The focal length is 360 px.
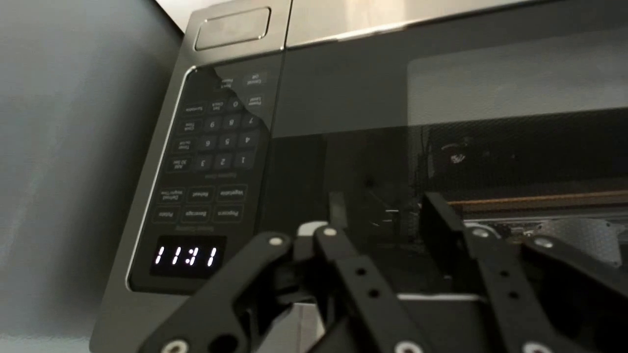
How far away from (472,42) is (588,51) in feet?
0.197

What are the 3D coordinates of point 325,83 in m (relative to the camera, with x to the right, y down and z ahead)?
(0.006, -0.065, 0.247)

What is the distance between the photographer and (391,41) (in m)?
0.243

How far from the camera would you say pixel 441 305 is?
93 millimetres

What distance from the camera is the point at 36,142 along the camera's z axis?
0.896ft

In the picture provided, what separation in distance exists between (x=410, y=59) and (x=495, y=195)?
103 millimetres

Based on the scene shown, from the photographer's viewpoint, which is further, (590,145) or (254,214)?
(254,214)

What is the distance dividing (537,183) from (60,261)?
345mm

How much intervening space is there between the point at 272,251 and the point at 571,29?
214 millimetres

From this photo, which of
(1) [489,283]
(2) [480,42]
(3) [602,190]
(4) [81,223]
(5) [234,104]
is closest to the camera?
(1) [489,283]

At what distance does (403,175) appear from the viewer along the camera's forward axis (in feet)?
0.665

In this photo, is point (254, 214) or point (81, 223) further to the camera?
point (81, 223)

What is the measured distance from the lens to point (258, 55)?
27.8cm

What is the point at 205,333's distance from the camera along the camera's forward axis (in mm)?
80

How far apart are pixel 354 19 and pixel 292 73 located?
0.061m

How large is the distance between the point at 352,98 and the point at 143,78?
236 mm

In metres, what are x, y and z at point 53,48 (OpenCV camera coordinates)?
(-0.203, -0.101, 0.279)

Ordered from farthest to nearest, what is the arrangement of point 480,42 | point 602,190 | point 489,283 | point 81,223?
point 81,223, point 480,42, point 602,190, point 489,283

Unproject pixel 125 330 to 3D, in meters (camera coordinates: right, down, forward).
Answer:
(-0.114, 0.091, 0.216)

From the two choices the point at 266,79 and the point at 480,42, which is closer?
the point at 480,42

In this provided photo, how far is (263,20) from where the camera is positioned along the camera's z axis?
11.54 inches

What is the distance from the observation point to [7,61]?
251mm

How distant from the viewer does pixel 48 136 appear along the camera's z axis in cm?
28.1
